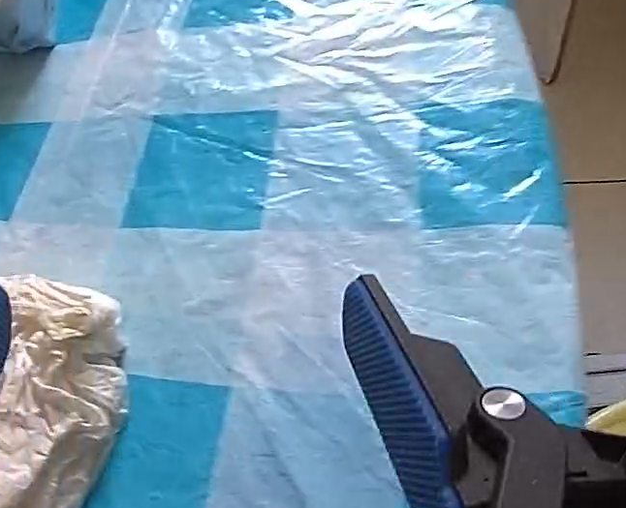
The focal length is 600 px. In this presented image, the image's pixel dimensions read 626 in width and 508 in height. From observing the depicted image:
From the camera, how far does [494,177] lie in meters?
0.205

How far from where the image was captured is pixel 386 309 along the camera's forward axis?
111mm

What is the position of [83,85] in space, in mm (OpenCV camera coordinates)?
(-109, -80, 263)

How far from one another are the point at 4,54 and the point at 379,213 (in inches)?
9.07

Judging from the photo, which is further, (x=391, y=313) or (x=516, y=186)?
(x=516, y=186)

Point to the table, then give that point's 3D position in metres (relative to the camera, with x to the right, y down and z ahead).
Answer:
(324,93), at (0.005, -0.065, 0.237)

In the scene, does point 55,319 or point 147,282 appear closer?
point 55,319

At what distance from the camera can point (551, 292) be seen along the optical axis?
18.1 cm

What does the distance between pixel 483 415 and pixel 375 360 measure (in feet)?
0.091

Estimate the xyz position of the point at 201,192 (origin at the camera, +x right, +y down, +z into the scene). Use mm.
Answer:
(-42, -23, 222)

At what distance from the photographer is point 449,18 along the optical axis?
0.811 feet

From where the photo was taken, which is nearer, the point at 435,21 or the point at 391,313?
the point at 391,313

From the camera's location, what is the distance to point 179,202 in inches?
8.71

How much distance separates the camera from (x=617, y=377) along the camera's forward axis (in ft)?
1.876

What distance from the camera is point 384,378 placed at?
103 millimetres

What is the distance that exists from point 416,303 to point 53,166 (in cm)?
16.3

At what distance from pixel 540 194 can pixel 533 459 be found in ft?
0.461

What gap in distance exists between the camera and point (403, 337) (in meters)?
0.104

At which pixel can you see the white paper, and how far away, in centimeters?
(22, 391), 16.4 centimeters
